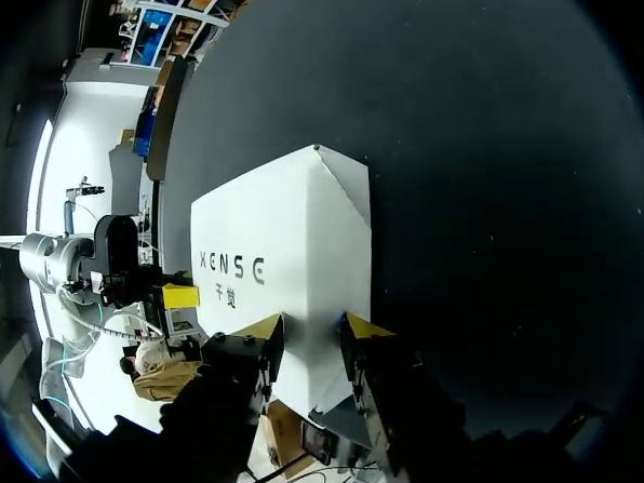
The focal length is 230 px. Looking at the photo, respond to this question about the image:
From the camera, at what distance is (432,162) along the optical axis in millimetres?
98

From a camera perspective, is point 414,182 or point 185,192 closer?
point 414,182

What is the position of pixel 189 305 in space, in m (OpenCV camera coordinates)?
(-0.148, 0.073, 0.218)

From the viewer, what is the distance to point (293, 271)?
0.350ft

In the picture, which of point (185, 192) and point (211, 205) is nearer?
point (211, 205)

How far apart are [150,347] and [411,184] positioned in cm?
244.2

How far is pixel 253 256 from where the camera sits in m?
0.131

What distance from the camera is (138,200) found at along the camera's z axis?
2.108m

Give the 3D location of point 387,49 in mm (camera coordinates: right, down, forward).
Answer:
(44, -125, 105)

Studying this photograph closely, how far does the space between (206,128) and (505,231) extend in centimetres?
41.0

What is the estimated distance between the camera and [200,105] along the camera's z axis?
1.208 ft

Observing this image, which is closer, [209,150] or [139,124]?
[209,150]

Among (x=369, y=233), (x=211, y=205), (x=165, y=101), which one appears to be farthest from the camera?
(x=165, y=101)

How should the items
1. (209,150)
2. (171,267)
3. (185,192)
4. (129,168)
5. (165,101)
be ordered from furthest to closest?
(129,168) → (165,101) → (171,267) → (185,192) → (209,150)

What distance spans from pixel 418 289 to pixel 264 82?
0.797 ft

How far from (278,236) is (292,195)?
0.073 feet

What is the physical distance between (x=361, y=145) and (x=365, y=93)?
3.7cm

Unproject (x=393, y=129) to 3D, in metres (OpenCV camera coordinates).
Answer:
(0.040, -0.062, 0.110)

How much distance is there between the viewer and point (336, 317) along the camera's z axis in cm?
10.8

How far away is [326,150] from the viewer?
101 millimetres

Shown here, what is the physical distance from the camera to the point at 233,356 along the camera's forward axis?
0.229 ft

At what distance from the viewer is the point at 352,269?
11.2 centimetres

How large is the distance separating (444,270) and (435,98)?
88 mm
